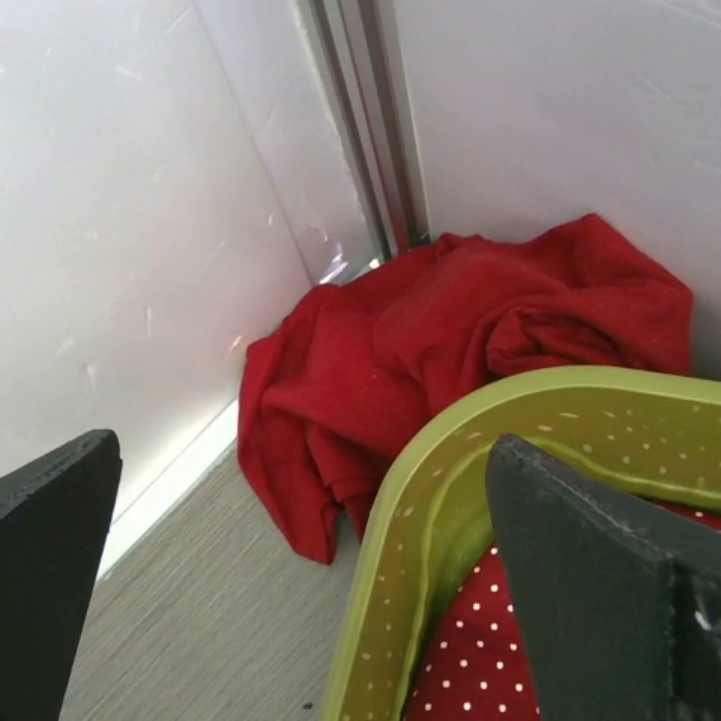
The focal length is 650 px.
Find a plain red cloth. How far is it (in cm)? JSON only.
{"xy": [433, 331], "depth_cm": 31.2}
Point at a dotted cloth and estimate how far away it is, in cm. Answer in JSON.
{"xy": [463, 646], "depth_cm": 29.9}
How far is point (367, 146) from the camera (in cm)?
34.7
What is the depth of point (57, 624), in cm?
11.5
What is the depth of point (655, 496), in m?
0.313
